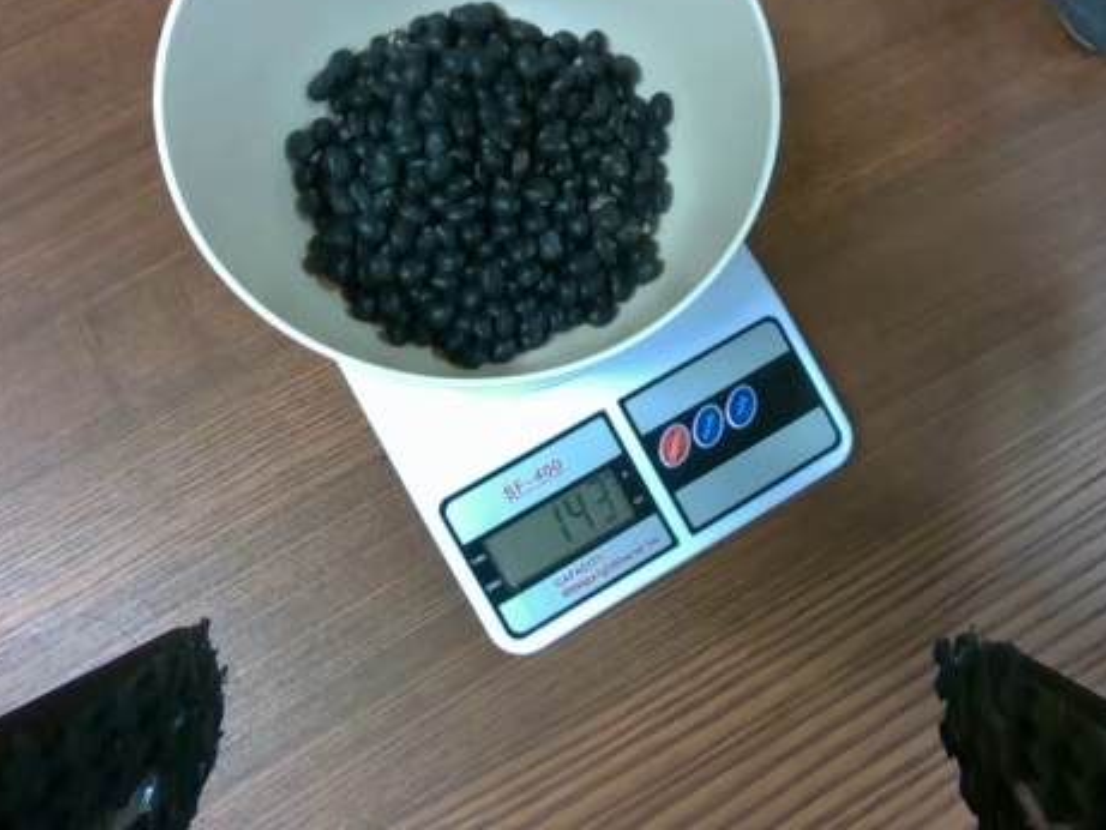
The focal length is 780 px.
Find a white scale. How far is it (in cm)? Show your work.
Pixel: (584, 480)
Edges: (422, 518), (790, 316)
Apparent size = √((790 - 422)² + (518 - 316)²) = 420 px
Physical size ≈ 15.2 cm
Depth = focal length · physical size / apparent size = 780 · 15.2 / 420 = 28.2 cm
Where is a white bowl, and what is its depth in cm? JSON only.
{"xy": [257, 17], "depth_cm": 23.2}
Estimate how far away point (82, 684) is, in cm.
7.5
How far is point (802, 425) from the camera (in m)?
0.29
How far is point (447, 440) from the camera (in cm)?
27.2
